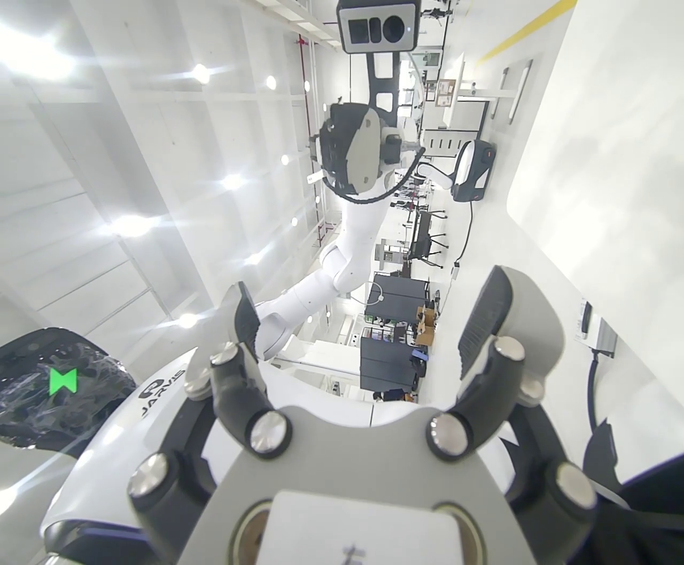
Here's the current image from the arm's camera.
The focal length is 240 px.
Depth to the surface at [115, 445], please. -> Estimated at 0.31 m.
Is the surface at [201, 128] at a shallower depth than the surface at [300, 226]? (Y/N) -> Y
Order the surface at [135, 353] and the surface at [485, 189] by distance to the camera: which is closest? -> The surface at [485, 189].
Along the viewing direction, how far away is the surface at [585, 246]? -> 0.33 m.
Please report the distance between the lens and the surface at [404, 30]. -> Somewhere near 0.19 m.
